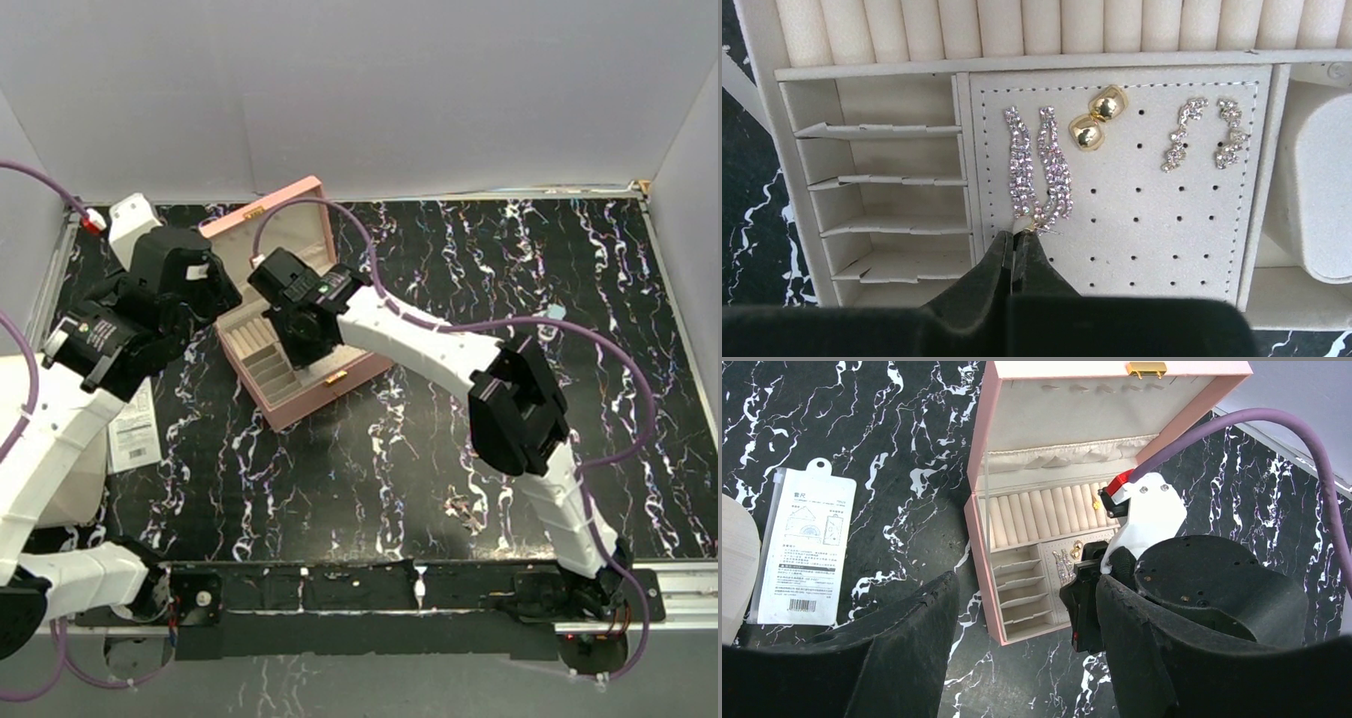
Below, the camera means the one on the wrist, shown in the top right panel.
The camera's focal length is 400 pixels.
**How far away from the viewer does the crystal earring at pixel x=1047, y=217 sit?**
14.9 cm

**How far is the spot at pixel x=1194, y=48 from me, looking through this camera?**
13.7 cm

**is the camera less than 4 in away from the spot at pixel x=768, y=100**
No

